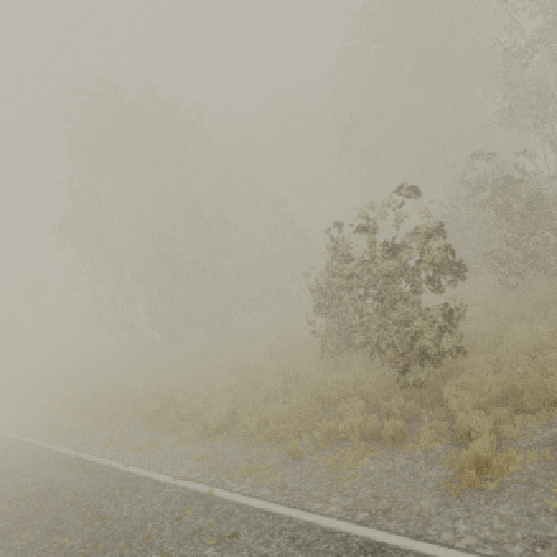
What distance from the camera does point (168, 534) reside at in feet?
22.0

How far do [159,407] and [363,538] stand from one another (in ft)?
28.7

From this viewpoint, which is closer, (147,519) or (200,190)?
(147,519)

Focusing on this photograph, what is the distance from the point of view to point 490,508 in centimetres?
536

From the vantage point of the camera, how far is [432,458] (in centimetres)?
699

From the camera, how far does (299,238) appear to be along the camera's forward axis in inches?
1188

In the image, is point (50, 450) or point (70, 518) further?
point (50, 450)

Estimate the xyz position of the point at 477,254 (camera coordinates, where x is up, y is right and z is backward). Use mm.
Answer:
(945, 8211, -20982)

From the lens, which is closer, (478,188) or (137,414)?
(137,414)

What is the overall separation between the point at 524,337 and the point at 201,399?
7.84m

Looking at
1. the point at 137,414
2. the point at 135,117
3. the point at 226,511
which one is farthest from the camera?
the point at 135,117

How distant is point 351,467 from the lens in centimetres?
744

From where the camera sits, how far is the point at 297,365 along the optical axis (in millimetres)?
14554

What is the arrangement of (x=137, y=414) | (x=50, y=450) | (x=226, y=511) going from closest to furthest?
1. (x=226, y=511)
2. (x=50, y=450)
3. (x=137, y=414)

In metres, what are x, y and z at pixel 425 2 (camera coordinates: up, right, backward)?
(13.97, 7.72, -27.90)

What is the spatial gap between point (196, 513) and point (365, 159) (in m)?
25.5

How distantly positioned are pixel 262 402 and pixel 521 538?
8.11m

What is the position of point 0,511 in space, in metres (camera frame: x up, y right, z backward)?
(-4.11, -4.76, -9.56)

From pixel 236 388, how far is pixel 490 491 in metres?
9.23

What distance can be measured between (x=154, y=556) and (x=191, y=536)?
18.9 inches

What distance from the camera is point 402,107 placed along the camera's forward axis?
24.7 metres

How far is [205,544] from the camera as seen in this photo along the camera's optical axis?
6163mm
